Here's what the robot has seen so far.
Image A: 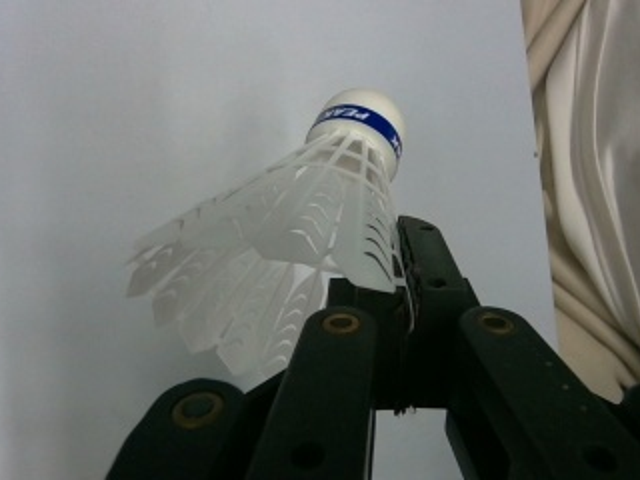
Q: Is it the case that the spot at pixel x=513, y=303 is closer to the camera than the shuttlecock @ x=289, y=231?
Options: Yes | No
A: No
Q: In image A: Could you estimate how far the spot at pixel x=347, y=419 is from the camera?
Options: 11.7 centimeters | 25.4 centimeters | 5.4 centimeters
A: 5.4 centimeters
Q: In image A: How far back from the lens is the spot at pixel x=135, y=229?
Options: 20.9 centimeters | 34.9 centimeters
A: 20.9 centimeters
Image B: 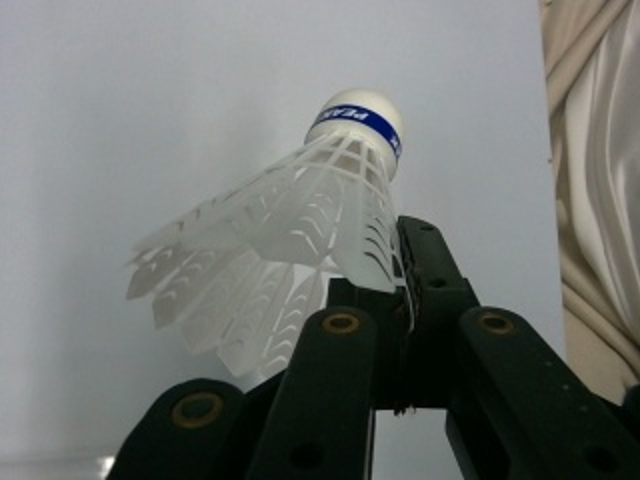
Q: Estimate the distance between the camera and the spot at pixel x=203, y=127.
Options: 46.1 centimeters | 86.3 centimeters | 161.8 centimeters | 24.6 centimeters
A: 24.6 centimeters
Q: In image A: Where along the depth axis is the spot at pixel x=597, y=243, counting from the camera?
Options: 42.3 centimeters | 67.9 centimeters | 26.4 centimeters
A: 26.4 centimeters
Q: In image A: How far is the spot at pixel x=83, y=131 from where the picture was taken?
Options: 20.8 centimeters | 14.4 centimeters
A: 20.8 centimeters
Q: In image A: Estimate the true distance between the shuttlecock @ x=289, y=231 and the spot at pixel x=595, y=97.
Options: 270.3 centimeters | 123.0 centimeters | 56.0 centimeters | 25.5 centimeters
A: 25.5 centimeters
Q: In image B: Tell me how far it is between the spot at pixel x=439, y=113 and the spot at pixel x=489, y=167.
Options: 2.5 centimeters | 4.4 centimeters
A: 4.4 centimeters
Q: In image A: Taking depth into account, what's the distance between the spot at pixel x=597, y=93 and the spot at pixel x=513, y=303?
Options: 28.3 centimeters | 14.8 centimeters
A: 14.8 centimeters
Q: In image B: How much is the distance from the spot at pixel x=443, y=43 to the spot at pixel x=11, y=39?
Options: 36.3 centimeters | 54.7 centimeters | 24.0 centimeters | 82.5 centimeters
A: 24.0 centimeters
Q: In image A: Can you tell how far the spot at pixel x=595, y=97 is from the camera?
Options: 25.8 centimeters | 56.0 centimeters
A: 25.8 centimeters
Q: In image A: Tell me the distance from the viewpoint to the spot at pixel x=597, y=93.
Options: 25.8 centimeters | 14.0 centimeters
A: 25.8 centimeters
